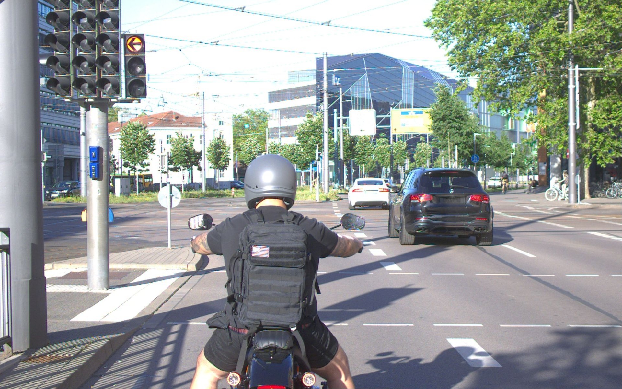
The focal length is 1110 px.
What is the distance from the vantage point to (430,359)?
9.26 metres

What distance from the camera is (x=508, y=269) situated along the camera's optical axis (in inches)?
718

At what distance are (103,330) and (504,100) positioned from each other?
59.5 meters

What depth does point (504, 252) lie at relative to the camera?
21768 mm

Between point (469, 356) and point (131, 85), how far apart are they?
6.12m

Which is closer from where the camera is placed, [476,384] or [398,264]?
[476,384]

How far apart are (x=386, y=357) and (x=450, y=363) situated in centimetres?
56

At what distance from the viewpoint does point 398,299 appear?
1365cm

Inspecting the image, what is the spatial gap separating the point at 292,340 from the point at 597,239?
71.3 feet

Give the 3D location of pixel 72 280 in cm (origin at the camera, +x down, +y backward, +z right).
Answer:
(123, -1527, -326)

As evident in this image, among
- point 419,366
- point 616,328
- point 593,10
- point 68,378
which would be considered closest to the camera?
point 68,378

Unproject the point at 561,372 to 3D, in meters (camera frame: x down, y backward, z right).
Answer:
(1.43, -8.81, 2.00)

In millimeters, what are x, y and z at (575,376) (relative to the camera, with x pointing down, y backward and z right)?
(1429, -8598, 2067)

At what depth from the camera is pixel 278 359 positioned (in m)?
4.93

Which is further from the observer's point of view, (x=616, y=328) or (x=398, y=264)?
(x=398, y=264)

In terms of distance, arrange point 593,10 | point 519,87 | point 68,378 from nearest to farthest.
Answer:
point 68,378 < point 593,10 < point 519,87

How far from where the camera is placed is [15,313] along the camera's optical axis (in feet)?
27.6

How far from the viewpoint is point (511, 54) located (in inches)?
2767

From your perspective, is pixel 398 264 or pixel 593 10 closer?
pixel 398 264

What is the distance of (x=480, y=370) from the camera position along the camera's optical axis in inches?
348

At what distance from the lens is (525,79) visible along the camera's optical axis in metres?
69.2

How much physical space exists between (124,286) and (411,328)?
4958 mm

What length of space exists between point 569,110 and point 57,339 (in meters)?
59.5
